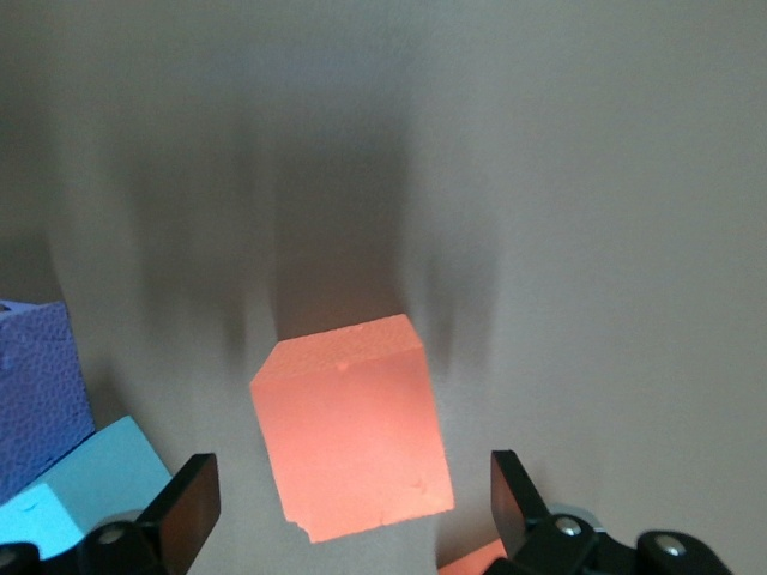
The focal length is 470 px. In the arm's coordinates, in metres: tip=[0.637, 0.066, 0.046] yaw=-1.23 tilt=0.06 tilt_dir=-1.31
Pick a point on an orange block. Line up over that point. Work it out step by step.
Orange block: at (342, 395)
Where the gripper would land: (355, 458)
Gap right in the picture ≈ -0.005 m
Gap up in the picture ≈ 0.025 m
Picture right, in the arm's axes = (cos(yaw), sin(yaw)) = (cos(-1.23), sin(-1.23)) = (0.334, -0.942)
Picture up, in the arm's axes = (-sin(yaw), cos(yaw)) = (0.942, 0.334)
Move = gap right × picture right + gap up × picture up = -0.005 × (0.334, -0.942) + 0.025 × (0.942, 0.334) = (0.022, 0.013) m
New position = tip + move = (0.637, 0.066) + (0.022, 0.013) = (0.659, 0.079) m
Length of the move = √(0.022² + 0.013²) = 0.026 m
Lined up to begin with (within 0.02 m)? 0.026 ≥ 0.02, so no
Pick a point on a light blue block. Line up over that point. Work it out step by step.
Light blue block: at (113, 476)
Where the gripper would land: (355, 458)
Gap right in the picture ≈ -0.096 m
Gap up in the picture ≈ -0.016 m
Picture right, in the arm's axes = (cos(yaw), sin(yaw)) = (cos(-1.23), sin(-1.23)) = (0.334, -0.942)
Picture up, in the arm's axes = (-sin(yaw), cos(yaw)) = (0.942, 0.334)
Move = gap right × picture right + gap up × picture up = -0.096 × (0.334, -0.942) + (-0.016) × (0.942, 0.334) = (-0.047, 0.085) m
New position = tip + move = (0.637, 0.066) + (-0.047, 0.085) = (0.590, 0.151) m
Length of the move = √((-0.047)² + 0.085²) = 0.097 m
Lined up to begin with (within 0.02 m)? 0.097 ≥ 0.02, so no
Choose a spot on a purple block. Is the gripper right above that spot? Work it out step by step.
Purple block: at (46, 419)
Where the gripper would land: (355, 458)
Gap right in the picture ≈ -0.120 m
Gap up in the picture ≈ 0.008 m
Picture right, in the arm's axes = (cos(yaw), sin(yaw)) = (cos(-1.23), sin(-1.23)) = (0.334, -0.942)
Picture up, in the arm's axes = (-sin(yaw), cos(yaw)) = (0.942, 0.334)
Move = gap right × picture right + gap up × picture up = -0.120 × (0.334, -0.942) + 0.008 × (0.942, 0.334) = (-0.033, 0.116) m
New position = tip + move = (0.637, 0.066) + (-0.033, 0.116) = (0.604, 0.182) m
Length of the move = √((-0.033)² + 0.116²) = 0.121 m
Lined up (within 0.02 m)? 0.121 ≥ 0.02, so no
